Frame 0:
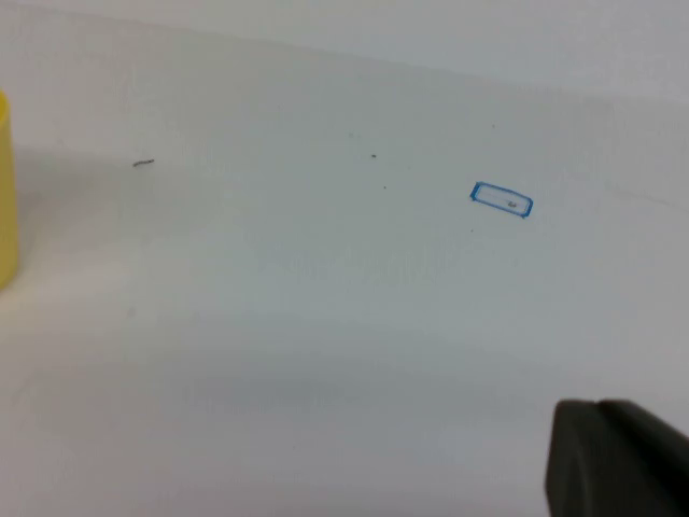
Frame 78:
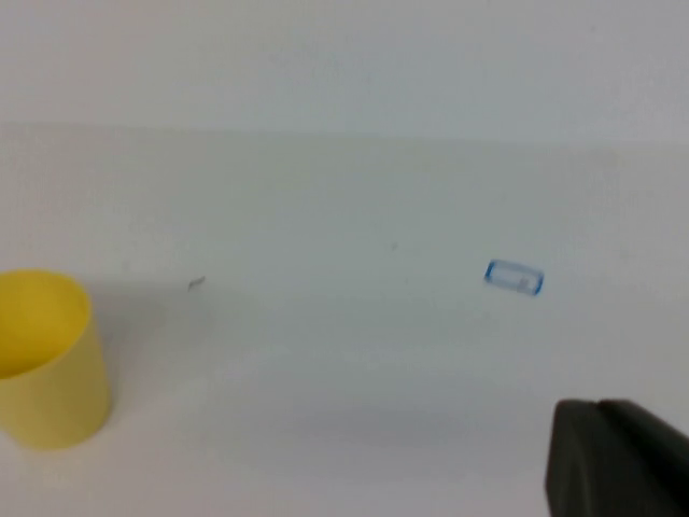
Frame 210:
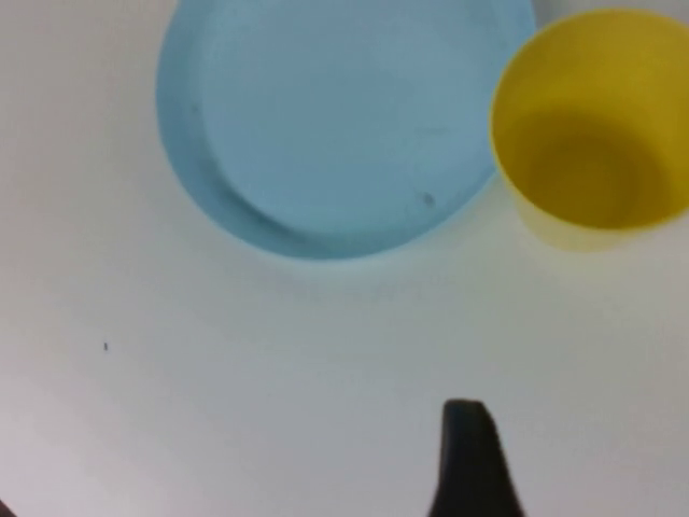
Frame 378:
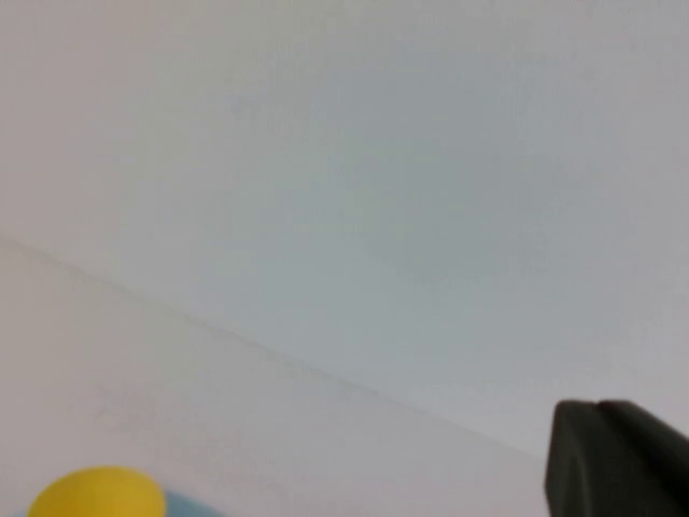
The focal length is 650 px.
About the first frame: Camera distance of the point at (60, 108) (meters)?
0.419 m
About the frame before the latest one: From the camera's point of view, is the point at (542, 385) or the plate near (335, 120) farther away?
the plate near (335, 120)
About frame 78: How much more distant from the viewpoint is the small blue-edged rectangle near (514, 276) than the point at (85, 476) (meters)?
0.122 m
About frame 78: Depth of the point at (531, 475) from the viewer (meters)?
0.367 m
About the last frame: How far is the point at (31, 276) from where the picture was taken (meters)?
0.653 m
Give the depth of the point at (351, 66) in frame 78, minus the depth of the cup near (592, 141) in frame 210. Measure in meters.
0.264 m
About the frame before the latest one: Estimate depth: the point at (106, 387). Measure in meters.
0.320 m
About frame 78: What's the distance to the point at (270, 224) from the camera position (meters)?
0.507 m
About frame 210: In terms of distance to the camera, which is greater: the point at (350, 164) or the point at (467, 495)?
the point at (350, 164)
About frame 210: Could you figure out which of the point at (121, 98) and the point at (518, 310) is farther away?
the point at (121, 98)
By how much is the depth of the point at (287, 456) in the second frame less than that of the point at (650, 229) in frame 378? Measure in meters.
0.101 m
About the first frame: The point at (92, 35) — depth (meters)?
0.492 m
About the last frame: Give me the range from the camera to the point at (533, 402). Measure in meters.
0.572 m
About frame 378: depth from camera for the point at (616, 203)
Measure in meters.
0.470 m
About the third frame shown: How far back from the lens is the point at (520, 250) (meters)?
0.281 m
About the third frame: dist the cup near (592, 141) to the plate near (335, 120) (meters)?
0.115 m
